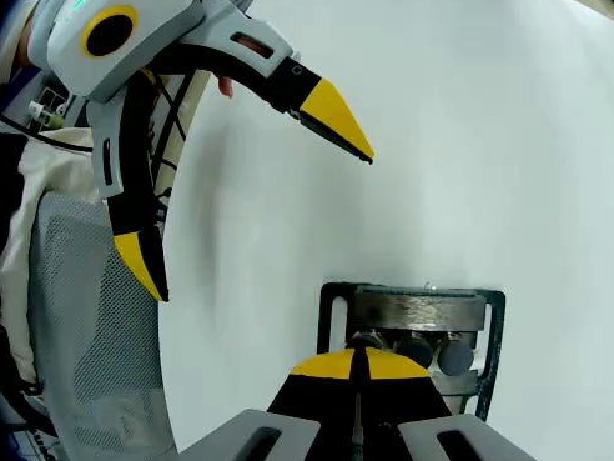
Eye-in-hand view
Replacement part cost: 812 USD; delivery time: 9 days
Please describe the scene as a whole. A pair of yellow-tipped gripper fingers reaches in from the bottom edge toward a dark-framed metal object on a white surface. Another gripper with black and yellow fingers is open at the upper left. Beyond the edge of the surface, a grey mesh chair, pale cloth and dark cables are visible.
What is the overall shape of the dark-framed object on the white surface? Roughly rectangular
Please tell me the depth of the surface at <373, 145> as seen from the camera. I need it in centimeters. The surface at <373, 145> is at a depth of 20.5cm.
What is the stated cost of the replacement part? 812 USD
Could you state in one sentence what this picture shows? The picture shows two grippers with yellow-tipped fingers over a white surface, one of them positioned at a dark-framed metal object.
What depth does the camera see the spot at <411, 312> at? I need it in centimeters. In this image, the depth of the spot at <411, 312> is roughly 13.6cm.
